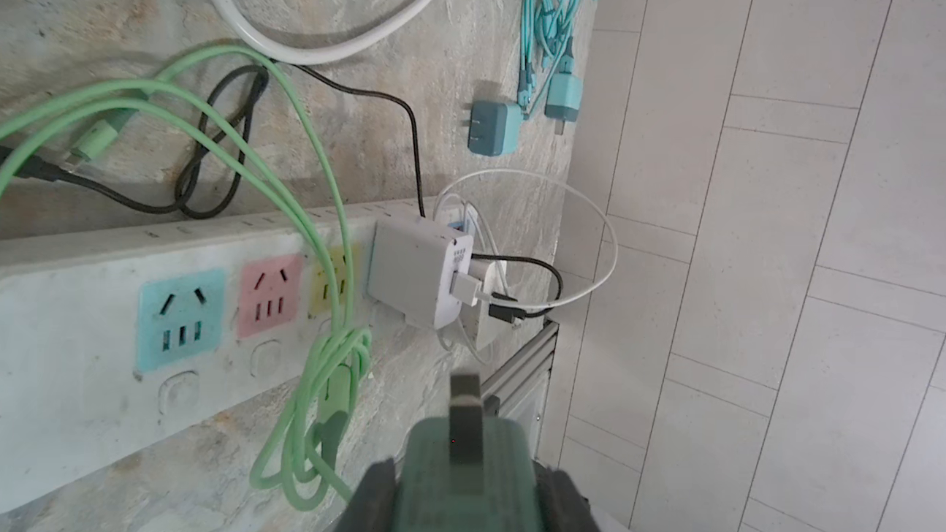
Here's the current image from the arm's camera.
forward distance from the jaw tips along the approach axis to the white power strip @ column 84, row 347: 7.0 cm
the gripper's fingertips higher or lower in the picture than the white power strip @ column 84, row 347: lower
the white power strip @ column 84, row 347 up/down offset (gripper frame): 2.7 cm down
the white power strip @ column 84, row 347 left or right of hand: left
